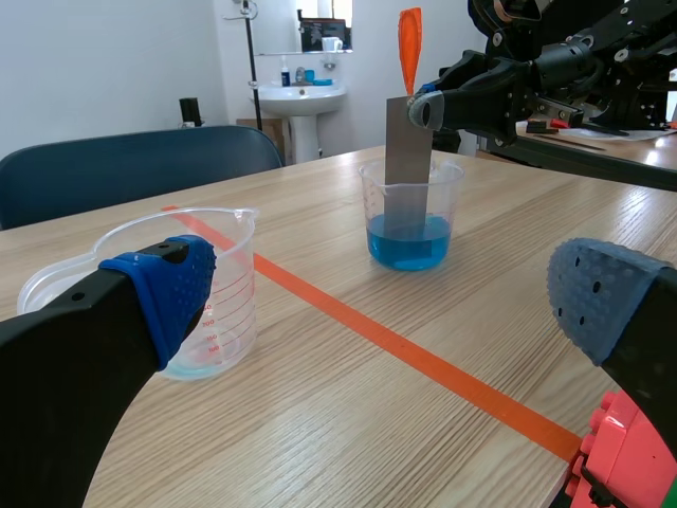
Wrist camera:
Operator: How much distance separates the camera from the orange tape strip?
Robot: 8.4 inches
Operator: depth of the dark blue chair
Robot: 22.9 inches
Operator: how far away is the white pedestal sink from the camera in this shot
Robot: 92.4 inches
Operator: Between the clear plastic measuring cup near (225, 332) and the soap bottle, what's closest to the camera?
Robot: the clear plastic measuring cup
